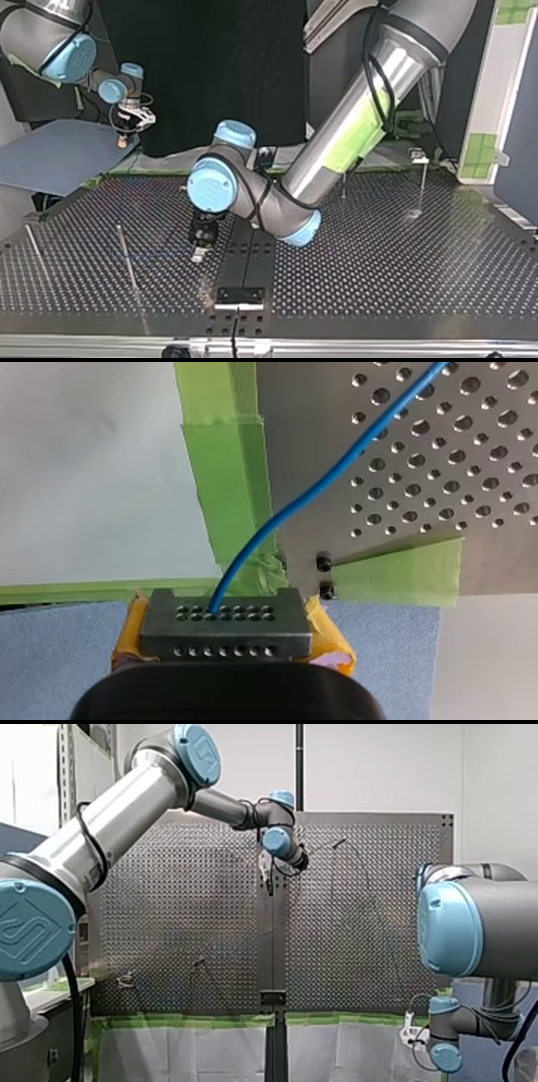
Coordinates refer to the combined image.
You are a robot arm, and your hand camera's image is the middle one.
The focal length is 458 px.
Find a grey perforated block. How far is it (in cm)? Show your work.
Position in the image: (224, 623)
Edge pixels: (141, 624), (308, 624)
Apparent size = 308 - 141 = 167 px
True size ≈ 4.2 cm
Depth = focal length · true size / apparent size = 458 · 4.2 / 167 = 11.5 cm
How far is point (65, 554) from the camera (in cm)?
34.2
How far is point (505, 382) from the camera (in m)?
0.214
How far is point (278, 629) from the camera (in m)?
0.112
